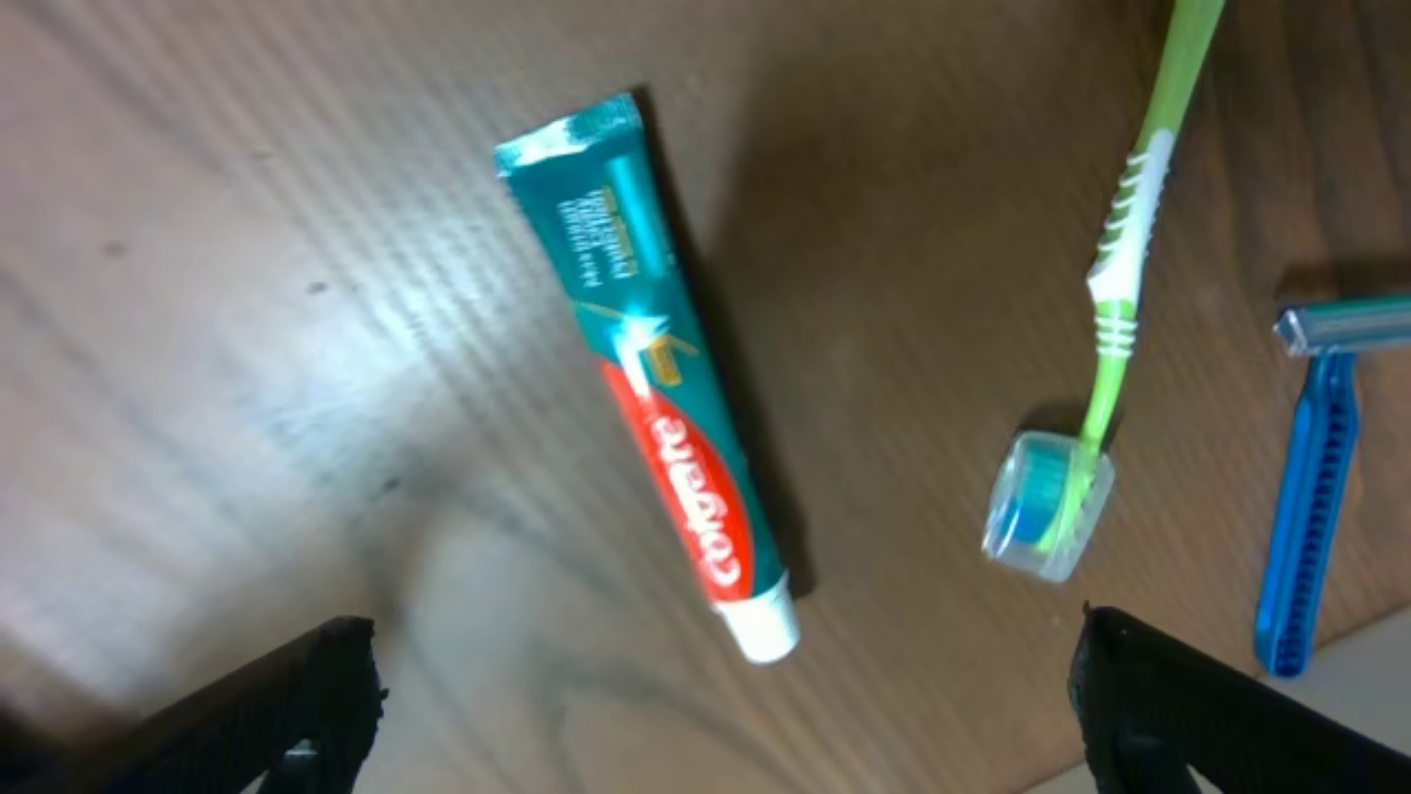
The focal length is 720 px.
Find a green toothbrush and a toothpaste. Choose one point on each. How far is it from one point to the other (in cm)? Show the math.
Green toothbrush: pixel (1054, 475), depth ≈ 18.0 cm
Toothpaste: pixel (576, 168), depth ≈ 15.7 cm
Gap in the image plane ≈ 13.5 cm
Depth gap = 18.0 - 15.7 = 2.3 cm
Total distance = √(gap in the image plane² + depth gap²) = √(13.5² + 2.3²) = 13.7 cm
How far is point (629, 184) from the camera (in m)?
0.158
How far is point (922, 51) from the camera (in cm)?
15.7
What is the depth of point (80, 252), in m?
0.177
